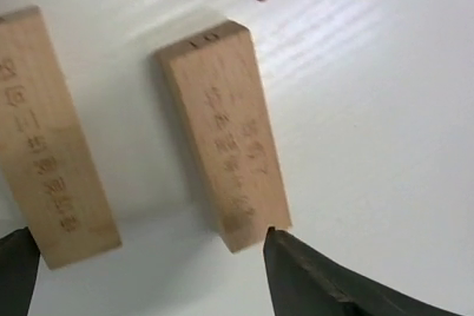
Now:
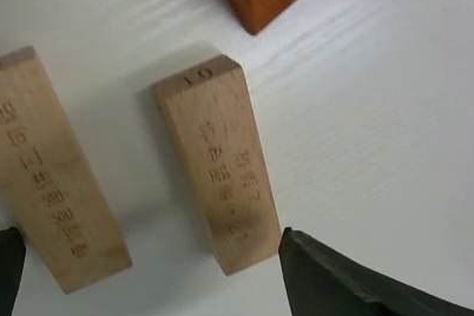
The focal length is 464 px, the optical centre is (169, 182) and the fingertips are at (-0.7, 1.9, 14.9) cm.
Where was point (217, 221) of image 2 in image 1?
[222, 194]
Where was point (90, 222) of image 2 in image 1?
[81, 194]
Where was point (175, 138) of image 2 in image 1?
[178, 104]
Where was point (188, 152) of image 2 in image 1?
[192, 119]
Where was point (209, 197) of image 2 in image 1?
[214, 168]
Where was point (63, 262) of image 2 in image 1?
[50, 235]
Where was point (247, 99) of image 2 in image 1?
[254, 66]
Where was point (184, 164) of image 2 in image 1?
[187, 131]
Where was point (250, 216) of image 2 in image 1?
[257, 190]
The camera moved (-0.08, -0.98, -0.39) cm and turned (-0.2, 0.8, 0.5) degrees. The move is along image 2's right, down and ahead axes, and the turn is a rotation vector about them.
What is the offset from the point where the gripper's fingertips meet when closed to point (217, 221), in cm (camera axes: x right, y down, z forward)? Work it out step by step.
Match in image 1: (222, 194)
Lens distortion: small
Without the rotation = (222, 194) rotated by (0.2, -0.8, -0.5) degrees = (216, 192)
Shift in y = 192 − 221 = -29 px
Pixels from centre = 192 − 182 = 10 px
Depth = (focal length × move down − pixels from centre × move ahead) ÷ shift = (464 × (-0.98) − 10 × (-0.39)) ÷ (-29) = (-454.72 − (-3.9)) ÷ (-29) = -450.82 ÷ (-29) = 15.5 cm
Right of the camera = (x − centre x) × depth ÷ focal length = (217 − 169) × 15.5 ÷ 464 = 1.6 cm
Down from the camera = (y − centre y) × depth ÷ focal length = (221 − 182) × 15.5 ÷ 464 = 1.3 cm
From the fingertips = (right, down, depth) − fingertips = (1.6, 1.3, 15.5) − (-0.7, 1.9, 14.9) = (2.3, -0.6, 0.6) cm
Between the fingers? maybe
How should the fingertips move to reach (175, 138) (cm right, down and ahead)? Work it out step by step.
Match in image 1: (178, 104)
Lens distortion: small
Without the rotation = (178, 104) rotated by (0.2, -0.8, -0.5) degrees = (171, 102)
Shift in y = 102 − 138 = -36 px
Pixels from centre = 102 − 182 = -80 px
Depth = (focal length × move down − pixels from centre × move ahead) ÷ shift = (464 × (-0.98) − (-80) × (-0.39)) ÷ (-36) = (-454.72 − 31.2) ÷ (-36) = -485.92 ÷ (-36) = 13.5 cm
Right of the camera = (x − centre x) × depth ÷ focal length = (175 − 169) × 13.5 ÷ 464 = 0.2 cm
Down from the camera = (y − centre y) × depth ÷ focal length = (138 − 182) × 13.5 ÷ 464 = -1.3 cm
From the fingertips = (right, down, depth) − fingertips = (0.2, -1.3, 13.5) − (-0.7, 1.9, 14.9) = (0.9, -3.2, -1.4) cm
Between the fingers? no
